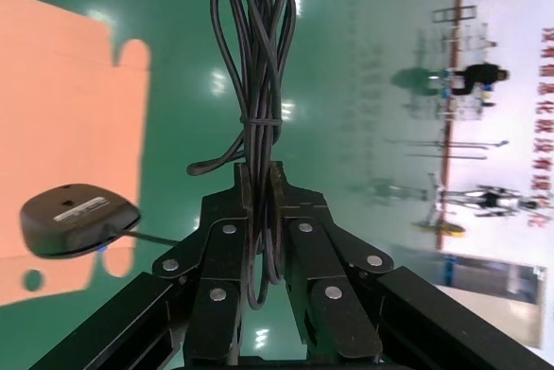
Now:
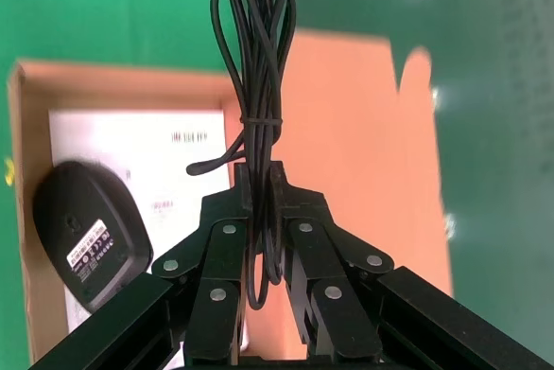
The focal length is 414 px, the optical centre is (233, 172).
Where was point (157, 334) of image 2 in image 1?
on the gripper
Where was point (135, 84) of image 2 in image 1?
out of view
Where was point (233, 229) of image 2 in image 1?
on the gripper
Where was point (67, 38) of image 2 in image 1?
out of view
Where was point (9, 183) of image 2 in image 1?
out of view
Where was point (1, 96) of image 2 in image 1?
out of view
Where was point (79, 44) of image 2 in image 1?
out of view
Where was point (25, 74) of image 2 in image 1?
out of view
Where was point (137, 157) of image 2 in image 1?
out of view
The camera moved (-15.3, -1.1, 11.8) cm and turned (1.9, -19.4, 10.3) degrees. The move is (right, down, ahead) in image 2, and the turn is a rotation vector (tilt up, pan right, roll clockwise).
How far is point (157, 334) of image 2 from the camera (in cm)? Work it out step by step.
Match in image 1: it moves with the camera, so can't triangulate
Estimated depth ≈ 9.2 cm
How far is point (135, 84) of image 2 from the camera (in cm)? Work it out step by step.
Match in image 1: out of view, so can't triangulate
Estimated depth ≈ 30.7 cm
